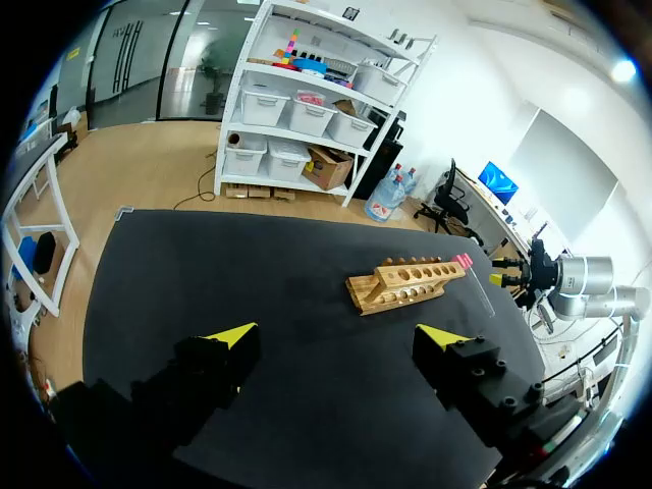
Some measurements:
Input: Along the viewing direction, how far away is point <257, 237>?
Output: Roughly 35.3 cm
Input: Camera distance of point <317, 96>?
Output: Roughly 110.4 cm
Input: Depth reading at point <310, 287>?
Output: Roughly 33.3 cm
Input: Give the depth of point <329, 117> relative to the camera.
Output: Roughly 125.6 cm
Input: What's the distance from my viewpoint to point <228, 131>?
Output: Roughly 112.6 cm
Input: Give me the range from the camera to point <179, 167>.
Output: Roughly 146.2 cm
Input: If you measured straight from point <179, 167> to point <317, 96> with a ruler, what would you get?
Output: Roughly 136.4 cm
Input: camera to point <257, 137> distance pls
Output: Roughly 146.3 cm
